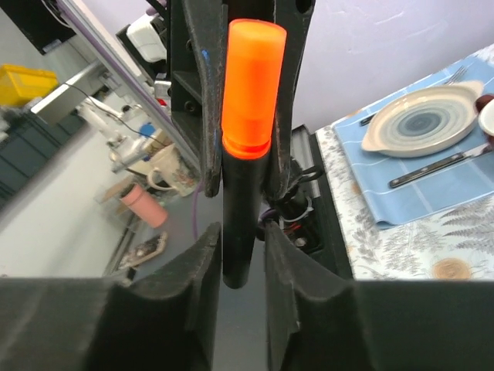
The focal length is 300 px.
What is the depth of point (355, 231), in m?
0.487
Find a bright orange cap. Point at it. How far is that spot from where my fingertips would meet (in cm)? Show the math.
Where the fingertips would meet: pixel (244, 228), depth ≈ 14.9 cm
Bright orange cap: pixel (256, 42), depth ≈ 7.0 cm
Forward = object depth - fingertip depth = 7.0 - 14.9 = -7.9 cm
Right of the fingertips ≈ 0.4 cm
Down from the fingertips ≈ -5.3 cm
Straight-line distance = √(forward² + right² + down²) = √((-7.9)² + 0.4² + (-5.3)²) = 9.5 cm
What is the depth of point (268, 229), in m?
0.130
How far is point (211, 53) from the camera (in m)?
0.111
